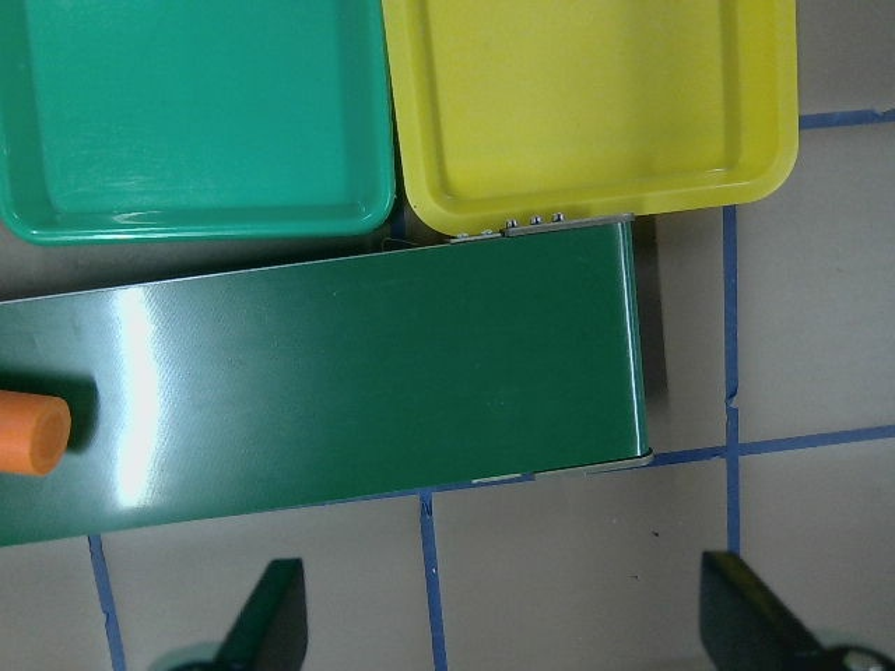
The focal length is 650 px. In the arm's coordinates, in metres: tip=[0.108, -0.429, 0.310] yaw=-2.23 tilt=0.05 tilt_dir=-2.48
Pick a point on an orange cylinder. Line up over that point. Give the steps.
Orange cylinder: at (35, 422)
Going straight down, the gripper lands at: (453, 388)
Error right in the image ~ -0.235 m
Error up in the image ~ -0.006 m
Image right, in the arm's axes = (cos(yaw), sin(yaw)) = (cos(-2.23), sin(-2.23)) = (-0.612, -0.790)
Image up, in the arm's axes = (-sin(yaw), cos(yaw)) = (0.790, -0.612)
Move = error right * image right + error up * image up = -0.235 * (-0.612, -0.790) + (-0.006) * (0.790, -0.612) = (0.139, 0.189) m
New position = tip + move = (0.108, -0.429) + (0.139, 0.189) = (0.247, -0.240) m
Length of the move = sqrt(0.139**2 + 0.189**2) = 0.235 m
Lined up before moving (within 0.02 m)? 0.235 >= 0.02, so no
